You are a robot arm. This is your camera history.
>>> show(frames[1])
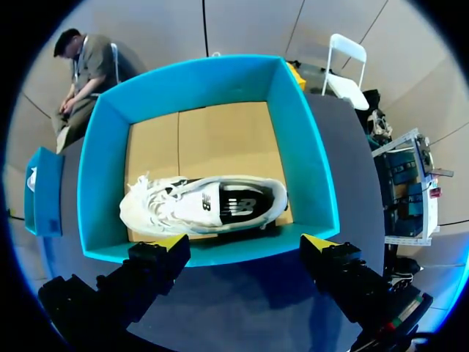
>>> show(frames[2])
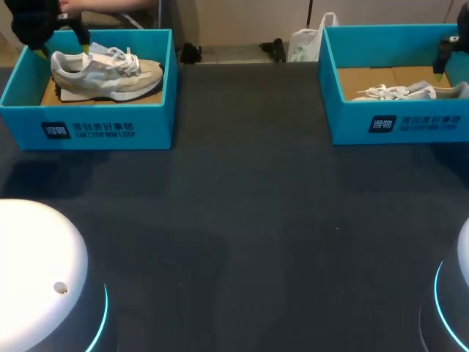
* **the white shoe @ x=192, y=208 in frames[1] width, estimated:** 3 inches
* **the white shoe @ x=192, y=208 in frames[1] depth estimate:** 7 inches
